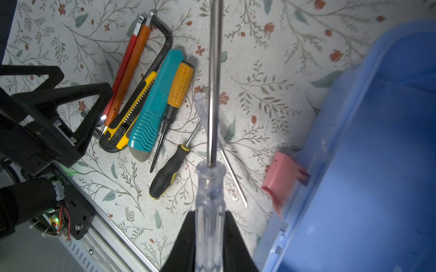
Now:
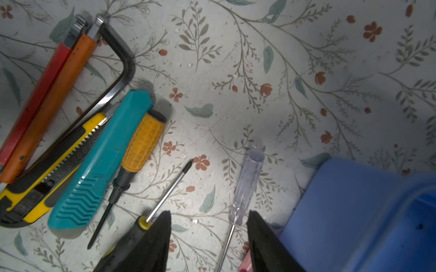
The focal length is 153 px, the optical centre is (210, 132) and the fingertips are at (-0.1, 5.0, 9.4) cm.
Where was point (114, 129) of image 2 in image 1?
[162, 78]
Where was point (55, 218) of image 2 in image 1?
[132, 139]
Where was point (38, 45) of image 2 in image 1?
[121, 41]
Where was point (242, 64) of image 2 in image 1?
[246, 14]
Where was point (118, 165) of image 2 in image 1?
[165, 104]
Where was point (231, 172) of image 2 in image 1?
[247, 103]
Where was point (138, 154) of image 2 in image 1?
[176, 91]
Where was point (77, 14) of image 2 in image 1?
[139, 15]
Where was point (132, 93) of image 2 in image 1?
[171, 51]
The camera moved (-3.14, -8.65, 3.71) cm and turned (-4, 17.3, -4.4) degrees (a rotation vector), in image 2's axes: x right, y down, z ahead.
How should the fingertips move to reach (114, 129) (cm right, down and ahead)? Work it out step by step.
Same point in image 1: (162, 78)
Lens distortion: small
Corrected for the turn = (162, 78) rotated by (4, -17.3, 4.4) degrees = (107, 50)
Disparity in y = 50 - 129 = -79 px
Pixels from centre = 50 - 132 = -82 px
Depth = (focal length * move down - pixels from centre * move ahead) / disparity = (153 * (-8.65) - (-82) * 3.71) / (-79) = (-1323.45 - (-304.22)) / (-79) = -1019.23 / (-79) = 12.9 cm
Right of the camera = (x - centre x) * depth / focal length = (114 - 210) * 12.9 / 153 = -8.1 cm
Down from the camera = (y - centre y) * depth / focal length = (129 - 132) * 12.9 / 153 = -0.3 cm
Offset = (right, down, depth) - fingertips = (-8.1, -0.3, 12.9) - (-0.1, 5.0, 9.4) = (-8.0, -5.3, 3.5) cm
Would the fingertips close on that exact spot? no
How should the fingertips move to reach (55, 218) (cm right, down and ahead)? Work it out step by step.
Same point in image 1: (132, 139)
Lens distortion: small
Corrected for the turn = (132, 139) rotated by (4, -17.3, 4.4) degrees = (61, 119)
Disparity in y = 119 - 218 = -99 px
Pixels from centre = 119 - 132 = -13 px
Depth = (focal length * move down - pixels from centre * move ahead) / disparity = (153 * (-8.65) - (-13) * 3.71) / (-99) = (-1323.45 - (-48.23)) / (-99) = -1275.22 / (-99) = 12.9 cm
Right of the camera ≈ -13.1 cm
Down from the camera ≈ 6.9 cm
Offset = (right, down, depth) - fingertips = (-13.1, 6.9, 12.9) - (-0.1, 5.0, 9.4) = (-13.0, 1.9, 3.5) cm
Would the fingertips close on that exact spot? no
